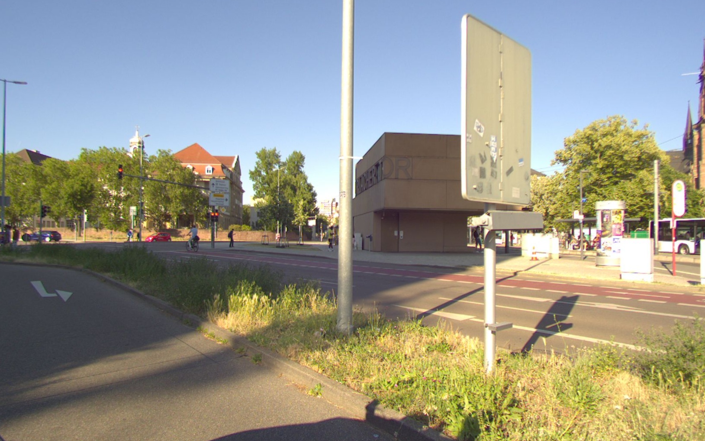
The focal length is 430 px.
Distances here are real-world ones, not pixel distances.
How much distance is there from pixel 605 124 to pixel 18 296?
8004 cm

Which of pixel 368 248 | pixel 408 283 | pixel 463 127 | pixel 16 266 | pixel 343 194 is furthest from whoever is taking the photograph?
pixel 368 248

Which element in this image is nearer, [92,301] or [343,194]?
[343,194]

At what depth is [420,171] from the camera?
2761 centimetres

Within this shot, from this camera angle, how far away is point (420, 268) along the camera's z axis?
2009 cm

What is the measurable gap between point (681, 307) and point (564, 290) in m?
2.84

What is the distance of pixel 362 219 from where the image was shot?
3544 cm

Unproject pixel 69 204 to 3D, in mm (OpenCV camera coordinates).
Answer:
(-47252, -2595, 70107)

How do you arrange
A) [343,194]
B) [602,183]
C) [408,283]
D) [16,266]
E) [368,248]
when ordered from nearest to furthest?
[343,194] → [408,283] → [16,266] → [368,248] → [602,183]

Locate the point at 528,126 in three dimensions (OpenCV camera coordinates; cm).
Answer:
(176, -91, 442)

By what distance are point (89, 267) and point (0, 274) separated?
10.6 ft

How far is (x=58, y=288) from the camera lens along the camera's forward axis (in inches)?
444

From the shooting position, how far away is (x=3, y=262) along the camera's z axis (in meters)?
19.1

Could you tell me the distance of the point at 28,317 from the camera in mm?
7349

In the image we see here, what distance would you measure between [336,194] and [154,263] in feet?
35.8

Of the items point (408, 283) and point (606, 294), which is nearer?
point (606, 294)

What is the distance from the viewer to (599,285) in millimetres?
12714

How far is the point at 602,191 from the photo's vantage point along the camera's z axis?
70.0 meters

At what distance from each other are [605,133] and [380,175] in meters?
57.8

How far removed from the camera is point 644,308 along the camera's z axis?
883 cm

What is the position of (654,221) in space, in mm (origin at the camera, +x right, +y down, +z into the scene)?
(24743, 85, 36655)

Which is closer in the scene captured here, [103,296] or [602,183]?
[103,296]

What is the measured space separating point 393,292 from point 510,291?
312cm
